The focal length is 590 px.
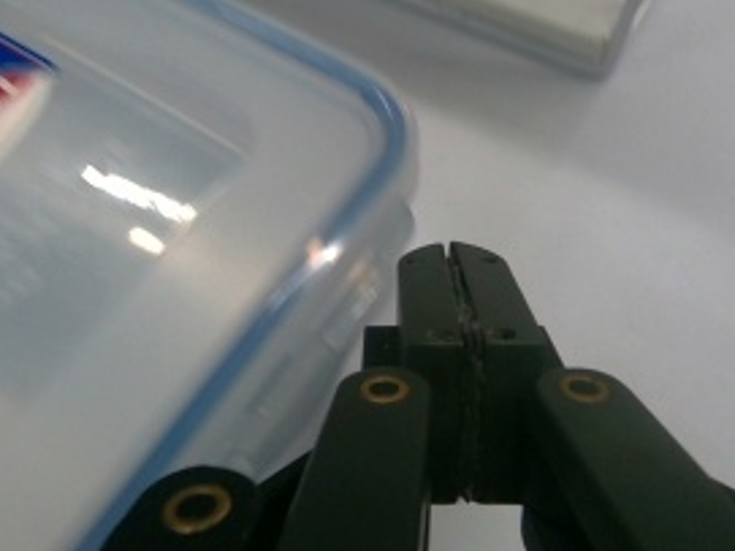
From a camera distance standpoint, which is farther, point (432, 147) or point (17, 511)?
point (432, 147)

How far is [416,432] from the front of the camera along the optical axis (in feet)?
0.214

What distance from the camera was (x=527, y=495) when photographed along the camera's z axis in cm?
7.6

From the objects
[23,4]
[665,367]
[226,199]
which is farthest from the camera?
[23,4]

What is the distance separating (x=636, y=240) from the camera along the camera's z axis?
6.77 inches

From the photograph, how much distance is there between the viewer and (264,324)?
171mm

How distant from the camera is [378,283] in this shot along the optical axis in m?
0.180

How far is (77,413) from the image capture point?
168 millimetres

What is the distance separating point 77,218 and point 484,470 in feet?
0.536

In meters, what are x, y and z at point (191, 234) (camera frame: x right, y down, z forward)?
(-0.055, -0.013, 0.186)

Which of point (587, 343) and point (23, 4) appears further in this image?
point (23, 4)

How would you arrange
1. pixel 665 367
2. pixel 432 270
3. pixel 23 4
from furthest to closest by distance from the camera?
pixel 23 4 > pixel 665 367 > pixel 432 270

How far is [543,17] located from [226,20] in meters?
0.115

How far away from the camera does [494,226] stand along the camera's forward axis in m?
0.179

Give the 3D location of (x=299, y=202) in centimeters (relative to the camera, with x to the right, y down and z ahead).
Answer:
(-2.1, -2.3, 18.7)

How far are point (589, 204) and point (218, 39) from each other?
0.144m

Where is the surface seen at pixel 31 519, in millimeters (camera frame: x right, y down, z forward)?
(-86, 63, 157)

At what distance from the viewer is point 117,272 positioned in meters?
0.184

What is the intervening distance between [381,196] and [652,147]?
8.8 cm

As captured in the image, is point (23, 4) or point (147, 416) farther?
point (23, 4)

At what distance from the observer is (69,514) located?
0.153m

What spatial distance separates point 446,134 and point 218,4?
10.5cm

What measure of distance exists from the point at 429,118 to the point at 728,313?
0.108m
